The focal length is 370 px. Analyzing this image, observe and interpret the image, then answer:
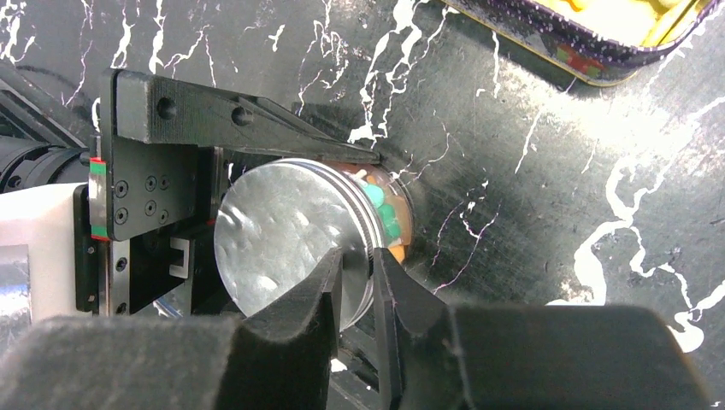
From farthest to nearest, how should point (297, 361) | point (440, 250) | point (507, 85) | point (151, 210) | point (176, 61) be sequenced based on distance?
point (176, 61) > point (440, 250) > point (507, 85) > point (151, 210) > point (297, 361)

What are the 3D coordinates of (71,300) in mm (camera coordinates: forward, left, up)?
(136, 108, -34)

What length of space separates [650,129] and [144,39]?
1.040 feet

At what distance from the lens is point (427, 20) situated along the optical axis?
19.1 cm

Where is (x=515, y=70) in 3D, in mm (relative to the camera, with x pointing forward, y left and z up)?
(178, -74, 67)

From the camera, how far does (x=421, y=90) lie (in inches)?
7.76

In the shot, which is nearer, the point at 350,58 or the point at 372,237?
the point at 372,237

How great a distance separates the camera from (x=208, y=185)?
18.6 cm

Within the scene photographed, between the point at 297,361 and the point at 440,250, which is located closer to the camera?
the point at 297,361

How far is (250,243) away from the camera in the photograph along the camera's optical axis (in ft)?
0.549

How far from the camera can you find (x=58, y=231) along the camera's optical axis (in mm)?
126

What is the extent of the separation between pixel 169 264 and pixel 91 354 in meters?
0.164

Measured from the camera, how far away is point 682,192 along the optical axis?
0.161 m

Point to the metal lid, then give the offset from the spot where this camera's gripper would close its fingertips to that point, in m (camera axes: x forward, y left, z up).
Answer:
[285, 235], offset (0.010, 0.031, 0.008)

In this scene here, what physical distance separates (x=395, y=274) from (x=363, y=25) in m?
0.152

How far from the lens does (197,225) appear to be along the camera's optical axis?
18.9cm

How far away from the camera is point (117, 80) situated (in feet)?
0.394

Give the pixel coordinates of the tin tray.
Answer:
(547, 44)

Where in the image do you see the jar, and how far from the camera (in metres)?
[402, 233], 0.190 metres

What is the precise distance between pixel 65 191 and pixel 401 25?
16.9 cm
